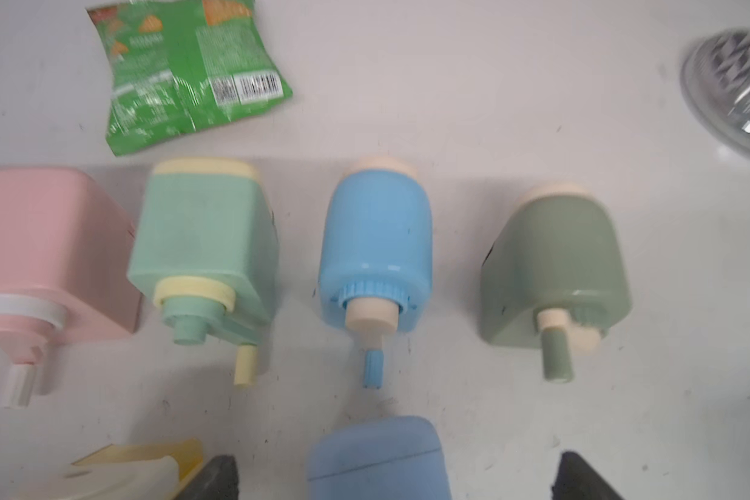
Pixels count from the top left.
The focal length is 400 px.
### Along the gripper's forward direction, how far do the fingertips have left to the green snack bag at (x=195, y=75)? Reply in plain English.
Depth-wise, along the approach, the green snack bag at (x=195, y=75) lies in front of the fingers by 24.2 cm.

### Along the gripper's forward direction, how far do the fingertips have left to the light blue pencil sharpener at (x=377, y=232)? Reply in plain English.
Depth-wise, along the approach, the light blue pencil sharpener at (x=377, y=232) lies in front of the fingers by 10.8 cm.

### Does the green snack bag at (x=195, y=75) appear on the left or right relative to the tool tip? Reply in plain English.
Aligning the TCP with the green snack bag at (x=195, y=75) requires a shift to the left.

